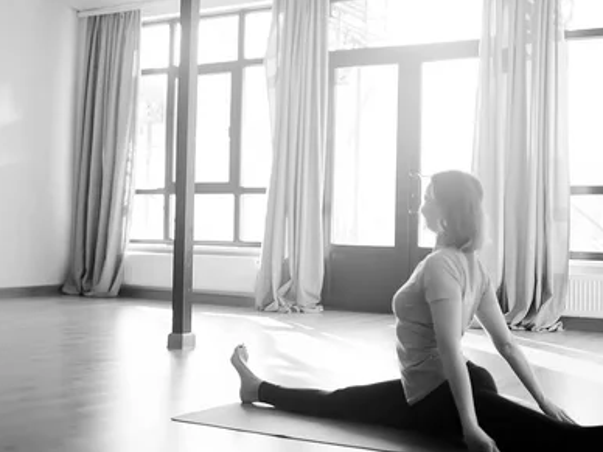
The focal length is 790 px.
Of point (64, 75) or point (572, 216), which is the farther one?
point (64, 75)

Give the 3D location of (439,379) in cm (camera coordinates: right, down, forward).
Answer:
(41, 46, 234)

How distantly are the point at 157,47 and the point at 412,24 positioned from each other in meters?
3.12

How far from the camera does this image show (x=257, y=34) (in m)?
8.15

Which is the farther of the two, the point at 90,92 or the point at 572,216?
the point at 90,92

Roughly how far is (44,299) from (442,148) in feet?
14.1

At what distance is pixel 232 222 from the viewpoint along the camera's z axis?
8.21m

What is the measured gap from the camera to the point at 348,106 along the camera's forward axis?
7494 mm

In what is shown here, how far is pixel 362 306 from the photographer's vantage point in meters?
7.25

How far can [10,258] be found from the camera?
8328 mm

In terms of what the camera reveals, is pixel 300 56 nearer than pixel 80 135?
Yes

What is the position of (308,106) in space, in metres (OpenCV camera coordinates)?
(0.07, -1.12, 7.34)

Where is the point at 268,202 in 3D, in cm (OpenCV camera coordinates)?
(-31, -22, 743)

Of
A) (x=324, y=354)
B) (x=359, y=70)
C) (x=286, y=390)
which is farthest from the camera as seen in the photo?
(x=359, y=70)

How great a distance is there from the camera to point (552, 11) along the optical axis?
612 cm

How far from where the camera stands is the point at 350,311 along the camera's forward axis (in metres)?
7.24

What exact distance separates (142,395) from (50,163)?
6040mm

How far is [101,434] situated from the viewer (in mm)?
2633

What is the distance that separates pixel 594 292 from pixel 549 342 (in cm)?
95

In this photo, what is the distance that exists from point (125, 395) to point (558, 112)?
13.9 ft

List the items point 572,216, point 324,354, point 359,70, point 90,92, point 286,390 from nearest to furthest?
point 286,390 < point 324,354 < point 572,216 < point 359,70 < point 90,92

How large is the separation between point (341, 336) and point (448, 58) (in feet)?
9.49

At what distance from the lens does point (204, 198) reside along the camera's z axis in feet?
27.6
